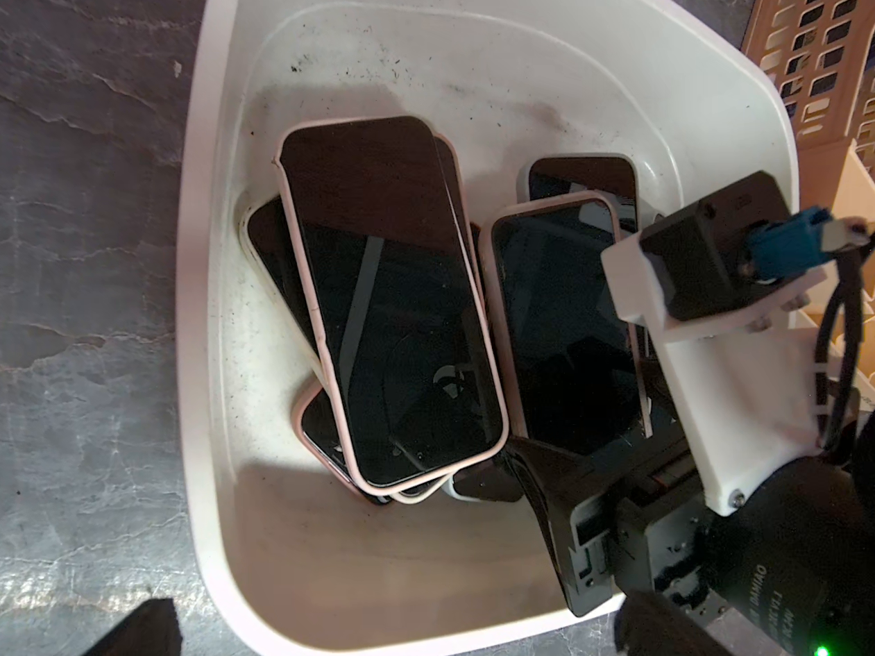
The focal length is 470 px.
in gripper-cam coordinates, is the pink phone @ (x=377, y=227) an up move or a down move? up
would 30 centimetres of forward travel leave the gripper short of the pink phone @ (x=377, y=227)
Answer yes or no. no
Relative to the gripper, how far over to the left or right is the pink-cased phone @ (x=446, y=470)? [centimetres] 1.9 centimetres right
How far forward of the tool tip is the pink-cased phone @ (x=446, y=470), along the tool axis? [centimetres] 9.6 centimetres
